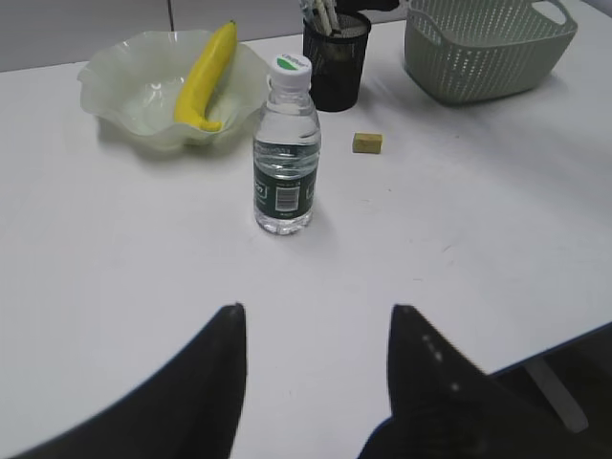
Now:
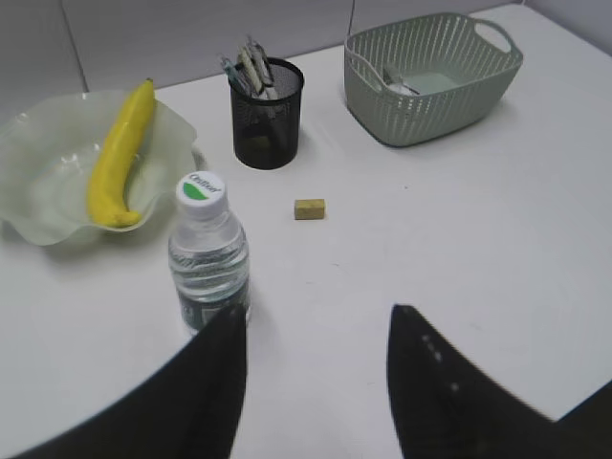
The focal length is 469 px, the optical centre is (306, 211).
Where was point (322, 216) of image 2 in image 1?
[378, 151]
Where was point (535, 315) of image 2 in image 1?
[576, 245]
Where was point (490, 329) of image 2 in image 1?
[531, 251]
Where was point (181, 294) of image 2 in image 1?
[259, 171]
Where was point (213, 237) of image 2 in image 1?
[297, 110]
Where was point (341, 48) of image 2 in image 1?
[404, 21]
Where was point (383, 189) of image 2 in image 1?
[436, 136]
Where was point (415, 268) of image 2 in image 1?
[462, 198]
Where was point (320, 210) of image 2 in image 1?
[377, 144]
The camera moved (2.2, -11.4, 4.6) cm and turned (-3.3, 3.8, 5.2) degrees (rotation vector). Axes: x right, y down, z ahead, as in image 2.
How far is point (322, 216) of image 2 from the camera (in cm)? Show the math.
Match in image 1: (378, 151)
Lens distortion: small
Without the rotation = (378, 151) rotated by (3.3, -3.8, -5.2) degrees = (340, 119)
Disparity in y = 119 − 216 = -97 px
Pixels from centre = 119 − 211 = -92 px
Depth = (focal length × move down − pixels from centre × move ahead) / disparity = (469 × (-11.4) − (-92) × 4.6) / (-97) = (-5346.6 − (-423.2)) / (-97) = -4923.4 / (-97) = 50.8 cm
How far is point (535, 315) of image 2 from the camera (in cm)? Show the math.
Match in image 1: (576, 245)
Lens distortion: small
Without the rotation = (576, 245) rotated by (3.3, -3.8, -5.2) degrees = (537, 195)
Disparity in y = 195 − 315 = -120 px
Pixels from centre = 195 − 211 = -16 px
Depth = (focal length × move down − pixels from centre × move ahead) / disparity = (469 × (-11.4) − (-16) × 4.6) / (-120) = (-5346.6 − (-73.6)) / (-120) = -5273 / (-120) = 43.9 cm
